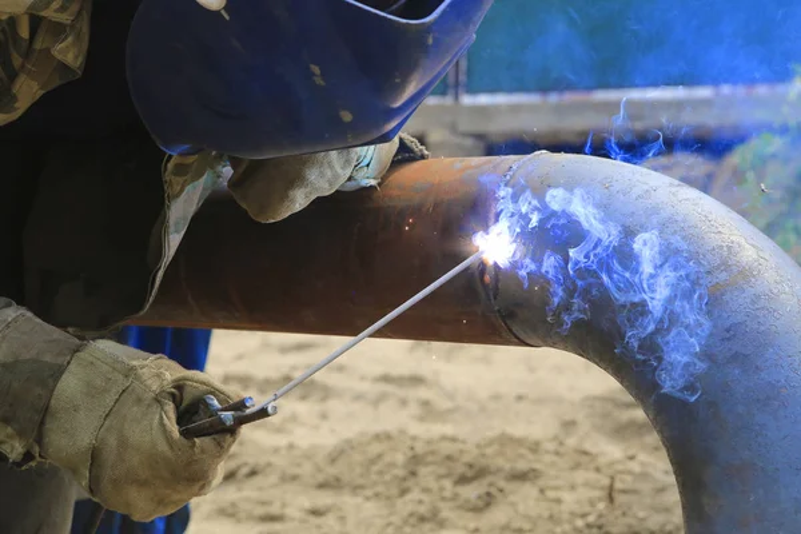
**I want to know how far the welding rod seen at column 269, row 409 is from the camera. I need it in centimeters. Format: JSON**
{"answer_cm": 134}

**Can you estimate how long the welding rod seen at column 269, row 409 is? I need it in centimeters. Format: JSON**
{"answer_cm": 33}

**distance camera the welding glove seen at column 314, row 176
I need it in centimeters. Format: JSON**
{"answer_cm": 156}

**Please compute the straight-line distance between the welding rod seen at column 269, row 409 and the welding glove seen at column 314, row 176. I need it in centimeters. Format: JSON**
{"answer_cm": 31}

